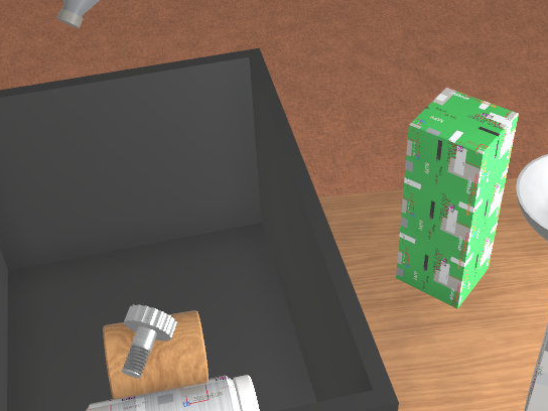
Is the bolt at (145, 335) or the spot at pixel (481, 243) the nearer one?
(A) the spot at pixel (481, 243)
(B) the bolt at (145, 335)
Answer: B
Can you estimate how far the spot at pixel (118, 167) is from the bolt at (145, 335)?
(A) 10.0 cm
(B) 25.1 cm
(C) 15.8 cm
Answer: B
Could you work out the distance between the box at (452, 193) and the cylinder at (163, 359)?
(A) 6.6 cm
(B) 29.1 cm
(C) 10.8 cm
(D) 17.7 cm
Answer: B
